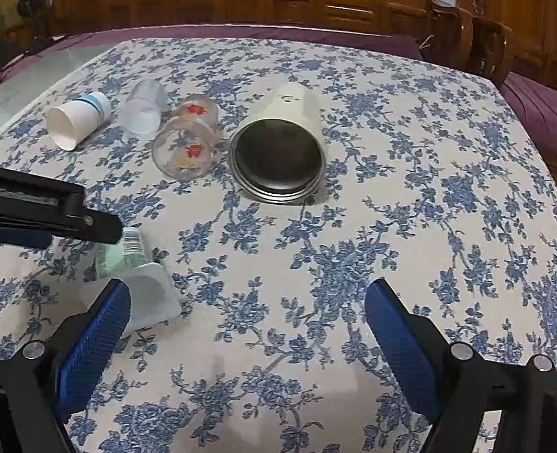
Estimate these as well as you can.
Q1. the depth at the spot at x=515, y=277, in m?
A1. It's 0.255 metres away.

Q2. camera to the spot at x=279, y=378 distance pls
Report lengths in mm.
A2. The spot at x=279, y=378 sits about 207 millimetres away.

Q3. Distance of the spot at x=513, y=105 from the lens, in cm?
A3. Approximately 68.7 centimetres.

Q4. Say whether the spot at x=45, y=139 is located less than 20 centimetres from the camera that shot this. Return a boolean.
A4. False

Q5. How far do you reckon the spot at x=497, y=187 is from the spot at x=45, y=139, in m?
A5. Roughly 0.662 metres.

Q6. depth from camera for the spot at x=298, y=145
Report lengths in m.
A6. Roughly 0.314 metres.

